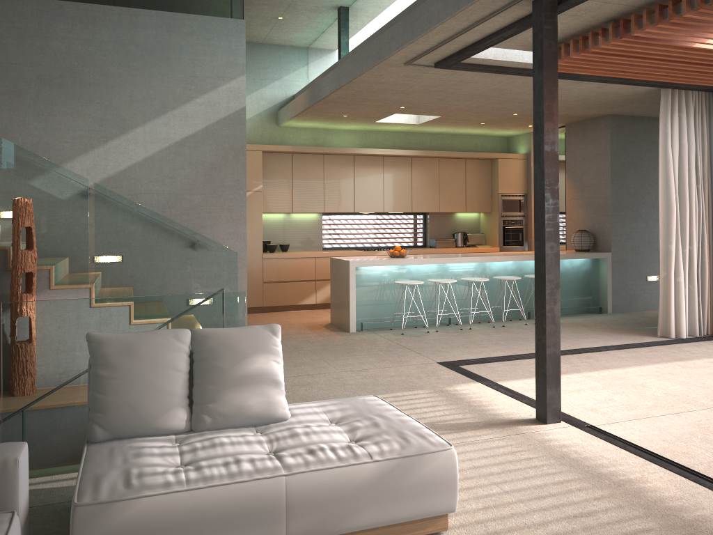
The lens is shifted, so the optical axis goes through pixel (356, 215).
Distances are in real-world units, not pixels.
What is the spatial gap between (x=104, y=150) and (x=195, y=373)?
4.42m

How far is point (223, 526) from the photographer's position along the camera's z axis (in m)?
2.39

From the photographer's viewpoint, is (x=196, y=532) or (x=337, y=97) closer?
(x=196, y=532)

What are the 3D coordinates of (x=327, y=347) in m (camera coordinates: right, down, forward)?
(-0.32, 1.46, 6.80)

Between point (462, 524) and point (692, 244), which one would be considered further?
point (692, 244)

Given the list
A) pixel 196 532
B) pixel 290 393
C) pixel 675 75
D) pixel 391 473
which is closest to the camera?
pixel 196 532

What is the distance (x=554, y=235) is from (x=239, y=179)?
4.09m

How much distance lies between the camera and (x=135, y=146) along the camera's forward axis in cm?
685

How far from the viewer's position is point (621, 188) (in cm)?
920

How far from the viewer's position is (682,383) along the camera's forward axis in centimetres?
532

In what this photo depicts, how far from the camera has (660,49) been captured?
193 inches

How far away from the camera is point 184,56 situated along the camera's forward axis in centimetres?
704

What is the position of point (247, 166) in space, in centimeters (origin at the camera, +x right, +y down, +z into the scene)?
(-165, -75, 932)

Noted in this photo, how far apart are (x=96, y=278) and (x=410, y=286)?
407cm

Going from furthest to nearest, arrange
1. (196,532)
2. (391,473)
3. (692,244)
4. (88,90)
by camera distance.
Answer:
(692,244) → (88,90) → (391,473) → (196,532)

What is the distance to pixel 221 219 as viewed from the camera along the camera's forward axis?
7166mm

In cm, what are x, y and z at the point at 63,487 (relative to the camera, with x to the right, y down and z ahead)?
(-156, 145, 327)

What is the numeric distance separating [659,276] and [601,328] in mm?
2211

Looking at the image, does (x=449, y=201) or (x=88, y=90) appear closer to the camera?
(x=88, y=90)

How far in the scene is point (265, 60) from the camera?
10058mm

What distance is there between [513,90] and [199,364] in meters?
5.53

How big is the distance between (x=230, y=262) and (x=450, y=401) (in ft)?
8.03

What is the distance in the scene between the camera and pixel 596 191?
9.41 meters
